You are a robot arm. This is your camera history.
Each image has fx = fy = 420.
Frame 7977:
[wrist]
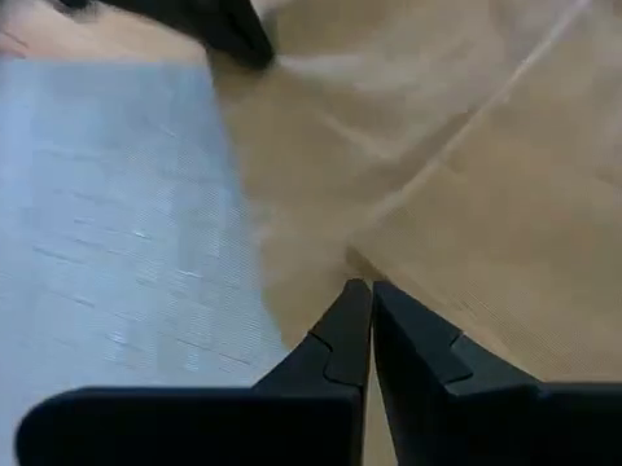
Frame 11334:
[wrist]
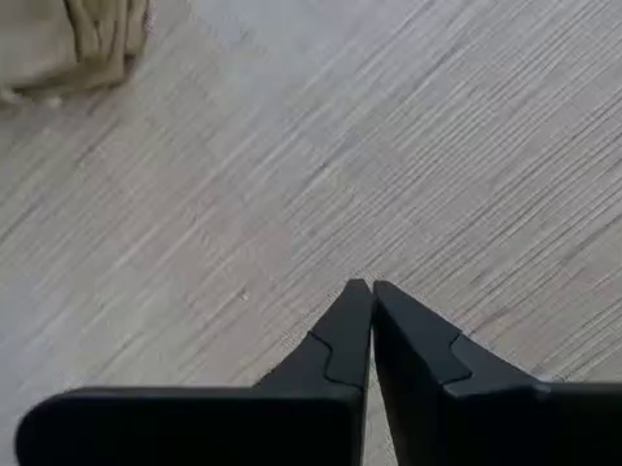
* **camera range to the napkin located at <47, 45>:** 22.0 centimetres
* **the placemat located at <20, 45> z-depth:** 22.6 centimetres
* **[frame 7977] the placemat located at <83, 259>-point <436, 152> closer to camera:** point <436, 152>
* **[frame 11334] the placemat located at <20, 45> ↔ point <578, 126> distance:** 26.2 centimetres
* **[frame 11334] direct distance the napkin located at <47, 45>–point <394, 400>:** 24.0 centimetres
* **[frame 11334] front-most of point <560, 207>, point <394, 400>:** point <394, 400>
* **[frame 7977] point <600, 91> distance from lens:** 13.7 centimetres
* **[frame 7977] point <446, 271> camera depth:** 15.3 centimetres
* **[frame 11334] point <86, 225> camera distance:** 19.8 centimetres
